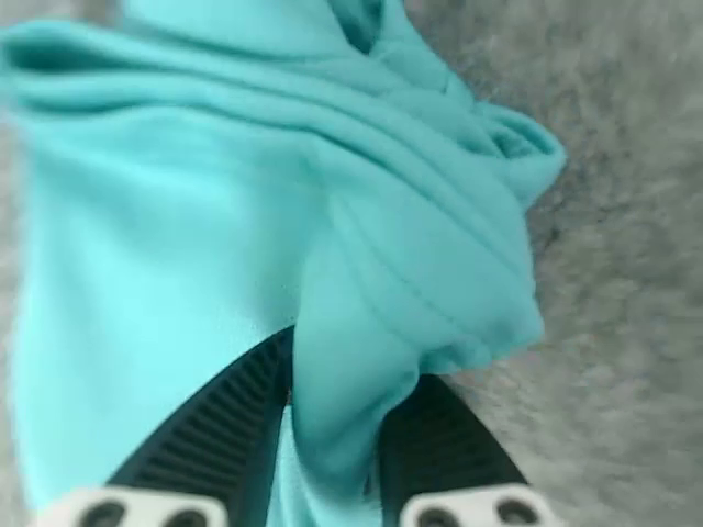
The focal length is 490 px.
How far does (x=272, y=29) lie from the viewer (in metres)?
0.110

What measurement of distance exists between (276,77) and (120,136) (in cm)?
4.3

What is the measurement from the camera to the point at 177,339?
0.143 meters

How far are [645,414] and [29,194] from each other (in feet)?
0.594

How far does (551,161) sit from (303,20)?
6.4cm

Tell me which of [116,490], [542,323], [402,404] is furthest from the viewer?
[542,323]

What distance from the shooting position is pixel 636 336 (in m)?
0.131

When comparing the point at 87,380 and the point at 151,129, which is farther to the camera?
the point at 87,380

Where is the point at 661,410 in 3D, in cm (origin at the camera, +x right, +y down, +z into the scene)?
(8.3, 4.0, 13.7)

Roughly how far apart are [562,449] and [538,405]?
0.016 metres

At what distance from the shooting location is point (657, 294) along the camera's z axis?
0.127 m

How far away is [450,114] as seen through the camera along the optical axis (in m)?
0.110

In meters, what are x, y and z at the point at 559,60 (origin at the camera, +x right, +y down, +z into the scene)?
(0.046, -0.047, 0.114)

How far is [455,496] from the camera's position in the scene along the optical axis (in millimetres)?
76

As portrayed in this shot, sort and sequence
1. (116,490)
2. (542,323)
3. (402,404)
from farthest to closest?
(542,323), (402,404), (116,490)

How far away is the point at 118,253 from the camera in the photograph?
13.7 cm

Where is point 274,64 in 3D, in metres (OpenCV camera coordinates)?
(-0.020, -0.046, 0.113)

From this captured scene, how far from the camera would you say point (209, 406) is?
0.324ft

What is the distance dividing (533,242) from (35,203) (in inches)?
5.30

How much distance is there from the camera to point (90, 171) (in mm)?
130

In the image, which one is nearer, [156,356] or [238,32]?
[238,32]

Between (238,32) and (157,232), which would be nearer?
(238,32)

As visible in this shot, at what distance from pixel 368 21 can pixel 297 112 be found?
2.5 cm
